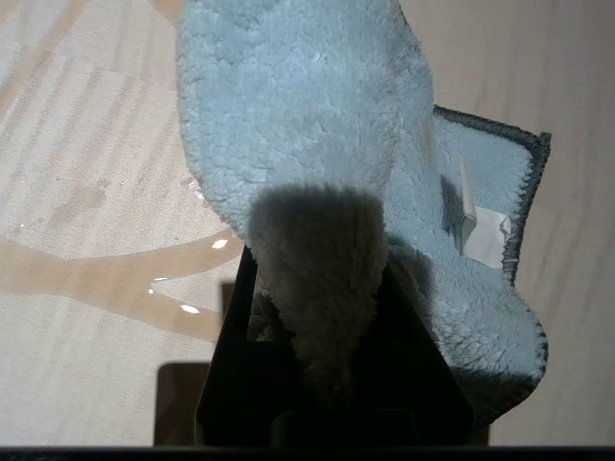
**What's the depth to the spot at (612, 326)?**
about 15.9 cm

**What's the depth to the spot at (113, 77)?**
about 14.5 cm

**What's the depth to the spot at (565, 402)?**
about 15.5 cm

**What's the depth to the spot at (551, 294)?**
about 15.7 cm

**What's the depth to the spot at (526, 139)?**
about 15.5 cm

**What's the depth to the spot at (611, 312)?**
about 16.0 cm

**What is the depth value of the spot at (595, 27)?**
about 16.8 cm

